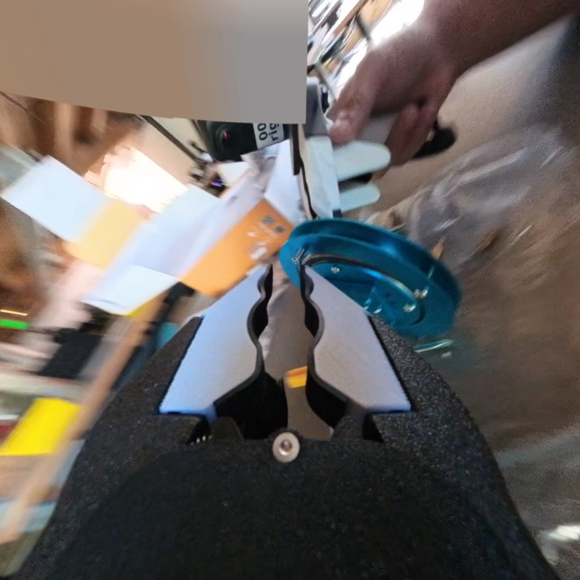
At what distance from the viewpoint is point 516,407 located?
131 millimetres

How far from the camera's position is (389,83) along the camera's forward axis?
0.18 meters

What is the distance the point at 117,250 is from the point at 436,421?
1384 mm

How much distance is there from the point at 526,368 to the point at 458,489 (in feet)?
0.43

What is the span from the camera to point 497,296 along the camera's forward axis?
16.3cm

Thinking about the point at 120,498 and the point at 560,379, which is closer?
the point at 120,498

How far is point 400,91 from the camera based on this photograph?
0.19 m

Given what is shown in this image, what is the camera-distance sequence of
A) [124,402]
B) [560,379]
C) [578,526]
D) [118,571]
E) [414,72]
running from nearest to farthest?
1. [118,571]
2. [124,402]
3. [578,526]
4. [560,379]
5. [414,72]

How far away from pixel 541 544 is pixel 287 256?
0.18 m

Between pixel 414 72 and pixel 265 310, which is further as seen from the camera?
pixel 414 72

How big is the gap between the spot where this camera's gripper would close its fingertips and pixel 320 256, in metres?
0.02

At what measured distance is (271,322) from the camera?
33.6cm

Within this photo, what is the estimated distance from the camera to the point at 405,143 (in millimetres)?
203

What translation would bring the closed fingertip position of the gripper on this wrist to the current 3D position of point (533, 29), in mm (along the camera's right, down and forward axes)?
(201, -201, 48)

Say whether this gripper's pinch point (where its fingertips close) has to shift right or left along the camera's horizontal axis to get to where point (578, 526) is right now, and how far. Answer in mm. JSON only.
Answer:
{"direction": "right", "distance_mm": 119}

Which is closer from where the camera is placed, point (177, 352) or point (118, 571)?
point (118, 571)

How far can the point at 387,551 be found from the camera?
0.04m

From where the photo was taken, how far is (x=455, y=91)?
12.22 inches

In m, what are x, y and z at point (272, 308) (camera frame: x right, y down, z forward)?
(-0.026, 0.027, 0.356)

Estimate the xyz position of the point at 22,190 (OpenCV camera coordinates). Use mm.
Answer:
(-977, -363, 890)

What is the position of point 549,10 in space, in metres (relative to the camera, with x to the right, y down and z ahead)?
(0.205, -0.221, 0.192)

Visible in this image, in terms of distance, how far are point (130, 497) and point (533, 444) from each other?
0.563 ft

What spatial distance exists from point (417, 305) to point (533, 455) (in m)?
0.09

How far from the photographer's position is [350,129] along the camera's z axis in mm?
166

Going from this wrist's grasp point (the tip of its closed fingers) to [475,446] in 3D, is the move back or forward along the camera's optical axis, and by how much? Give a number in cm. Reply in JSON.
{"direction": "back", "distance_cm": 9.7}

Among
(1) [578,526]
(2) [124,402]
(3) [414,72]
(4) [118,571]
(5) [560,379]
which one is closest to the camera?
(4) [118,571]

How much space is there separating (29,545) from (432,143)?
15.070 feet
